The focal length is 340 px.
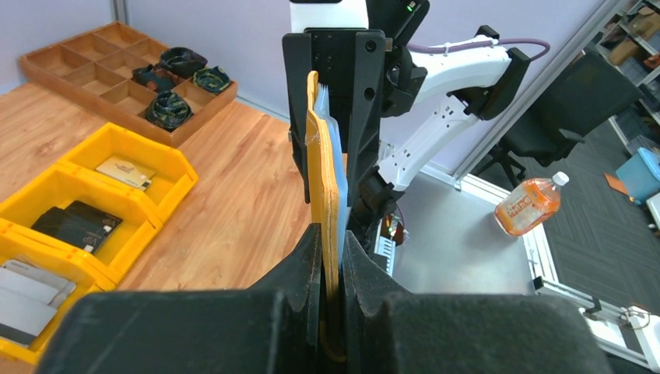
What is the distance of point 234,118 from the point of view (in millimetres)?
840

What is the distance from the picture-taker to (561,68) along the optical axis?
2.398 feet

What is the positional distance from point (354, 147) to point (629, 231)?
3.758 meters

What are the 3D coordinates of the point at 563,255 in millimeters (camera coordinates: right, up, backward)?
(1638, -463, -2390)

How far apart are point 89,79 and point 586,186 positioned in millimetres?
3852

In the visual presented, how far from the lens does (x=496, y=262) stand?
83.4cm

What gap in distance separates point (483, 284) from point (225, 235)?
0.583 meters

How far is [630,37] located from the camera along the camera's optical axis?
177.33 inches

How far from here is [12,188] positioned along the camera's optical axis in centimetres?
55.0

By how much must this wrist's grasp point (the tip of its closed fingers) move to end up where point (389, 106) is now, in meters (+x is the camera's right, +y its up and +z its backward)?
(0.061, 0.113, -0.227)

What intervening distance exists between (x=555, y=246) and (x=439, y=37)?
228.3 cm

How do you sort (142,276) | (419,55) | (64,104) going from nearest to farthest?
(419,55) < (142,276) < (64,104)

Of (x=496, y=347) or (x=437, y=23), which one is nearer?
(x=496, y=347)

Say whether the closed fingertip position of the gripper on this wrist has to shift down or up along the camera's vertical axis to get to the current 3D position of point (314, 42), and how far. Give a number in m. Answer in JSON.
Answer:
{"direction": "up", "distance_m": 0.127}

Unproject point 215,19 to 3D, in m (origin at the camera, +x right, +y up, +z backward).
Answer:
(-0.304, 0.431, -0.840)

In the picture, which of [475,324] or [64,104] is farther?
[64,104]

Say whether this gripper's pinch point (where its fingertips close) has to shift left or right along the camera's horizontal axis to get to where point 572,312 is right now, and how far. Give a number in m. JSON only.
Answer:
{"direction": "right", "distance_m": 0.025}

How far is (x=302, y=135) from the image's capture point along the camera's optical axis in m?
0.255

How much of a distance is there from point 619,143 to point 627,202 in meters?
1.452

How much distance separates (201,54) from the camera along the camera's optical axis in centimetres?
91.2

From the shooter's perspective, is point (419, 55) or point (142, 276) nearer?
point (419, 55)

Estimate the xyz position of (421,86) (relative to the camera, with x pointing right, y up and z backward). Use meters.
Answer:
(0.102, 0.123, -0.399)

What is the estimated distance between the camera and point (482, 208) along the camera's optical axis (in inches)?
37.73

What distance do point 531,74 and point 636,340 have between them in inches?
27.15

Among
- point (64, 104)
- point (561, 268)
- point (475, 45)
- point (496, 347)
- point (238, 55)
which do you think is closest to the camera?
point (496, 347)

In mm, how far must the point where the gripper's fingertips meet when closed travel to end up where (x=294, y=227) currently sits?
554

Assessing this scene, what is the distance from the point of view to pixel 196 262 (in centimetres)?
57.8
